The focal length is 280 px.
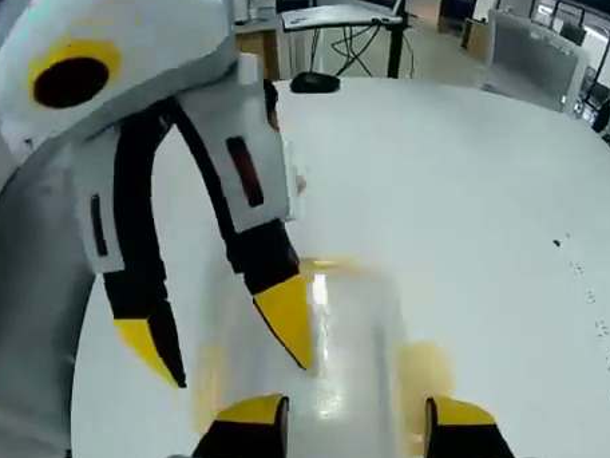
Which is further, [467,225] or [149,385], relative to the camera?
[467,225]

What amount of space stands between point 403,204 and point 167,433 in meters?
0.333

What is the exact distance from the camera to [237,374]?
0.204m

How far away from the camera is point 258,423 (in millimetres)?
77

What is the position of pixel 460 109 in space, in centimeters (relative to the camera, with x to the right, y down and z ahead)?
(30.2, -25.5, 47.2)

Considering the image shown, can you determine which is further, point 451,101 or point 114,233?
point 451,101

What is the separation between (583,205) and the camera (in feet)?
0.934

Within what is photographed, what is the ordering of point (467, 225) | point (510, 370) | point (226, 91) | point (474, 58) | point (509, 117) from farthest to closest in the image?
1. point (474, 58)
2. point (509, 117)
3. point (467, 225)
4. point (510, 370)
5. point (226, 91)

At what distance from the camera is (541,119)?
47.8cm

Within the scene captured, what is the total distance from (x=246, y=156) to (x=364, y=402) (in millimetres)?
186

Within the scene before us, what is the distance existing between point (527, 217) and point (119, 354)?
1.635ft

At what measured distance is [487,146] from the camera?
1.247 feet

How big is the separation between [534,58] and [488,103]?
2.029 ft

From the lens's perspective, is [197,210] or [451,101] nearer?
[197,210]

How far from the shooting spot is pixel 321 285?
0.248 m

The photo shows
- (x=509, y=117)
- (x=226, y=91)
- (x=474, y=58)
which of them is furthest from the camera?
(x=474, y=58)

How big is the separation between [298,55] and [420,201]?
6.536 ft

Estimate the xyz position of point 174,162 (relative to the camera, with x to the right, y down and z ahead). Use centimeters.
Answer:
(-21.4, -11.0, 41.5)

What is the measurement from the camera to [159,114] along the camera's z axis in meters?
0.099

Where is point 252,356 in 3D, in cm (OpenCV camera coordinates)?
(-4.7, 10.3, 21.3)

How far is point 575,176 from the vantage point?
1.095ft

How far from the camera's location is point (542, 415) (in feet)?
0.440
